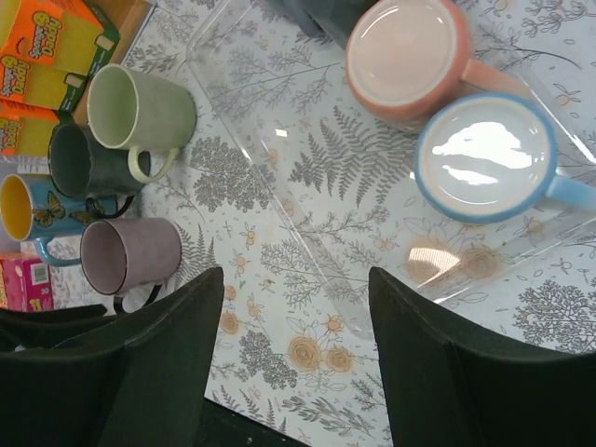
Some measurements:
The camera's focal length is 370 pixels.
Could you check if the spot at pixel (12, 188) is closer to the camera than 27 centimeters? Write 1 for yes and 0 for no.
0
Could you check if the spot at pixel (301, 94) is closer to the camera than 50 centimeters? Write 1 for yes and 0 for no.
1
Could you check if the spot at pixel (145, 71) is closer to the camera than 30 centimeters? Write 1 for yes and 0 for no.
0
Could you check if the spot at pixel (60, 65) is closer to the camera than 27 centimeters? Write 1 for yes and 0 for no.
0
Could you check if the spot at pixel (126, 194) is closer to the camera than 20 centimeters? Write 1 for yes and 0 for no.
0
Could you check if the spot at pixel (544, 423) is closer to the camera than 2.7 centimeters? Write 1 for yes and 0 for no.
0
